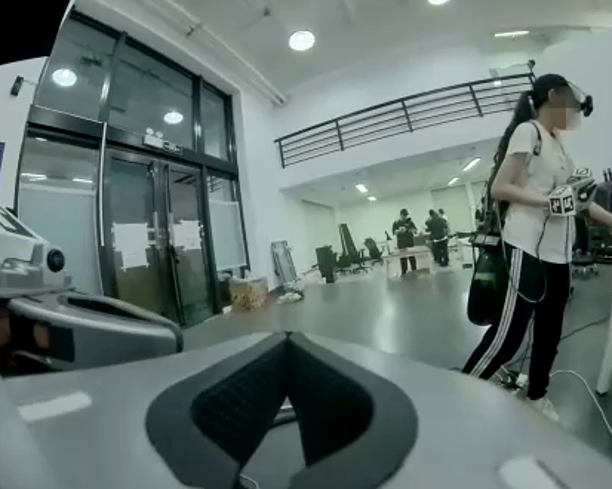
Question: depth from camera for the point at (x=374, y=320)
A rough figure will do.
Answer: Approx. 2.6 meters

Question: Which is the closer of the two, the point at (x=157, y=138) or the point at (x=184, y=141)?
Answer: The point at (x=157, y=138)

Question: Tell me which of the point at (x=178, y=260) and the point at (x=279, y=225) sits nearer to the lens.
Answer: The point at (x=178, y=260)

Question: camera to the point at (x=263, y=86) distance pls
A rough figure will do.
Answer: Approx. 4.6 meters

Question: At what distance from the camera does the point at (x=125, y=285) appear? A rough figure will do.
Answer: Approx. 2.2 meters

